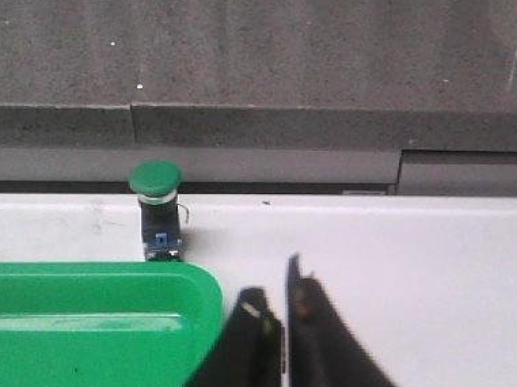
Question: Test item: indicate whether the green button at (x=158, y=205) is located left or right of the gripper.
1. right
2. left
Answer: 2. left

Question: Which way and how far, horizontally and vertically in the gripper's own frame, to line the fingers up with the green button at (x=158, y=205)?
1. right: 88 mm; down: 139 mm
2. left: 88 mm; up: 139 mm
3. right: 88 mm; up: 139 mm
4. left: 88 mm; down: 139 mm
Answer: 4. left: 88 mm; down: 139 mm

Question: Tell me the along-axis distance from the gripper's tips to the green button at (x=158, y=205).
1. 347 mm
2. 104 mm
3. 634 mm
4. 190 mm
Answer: 1. 347 mm

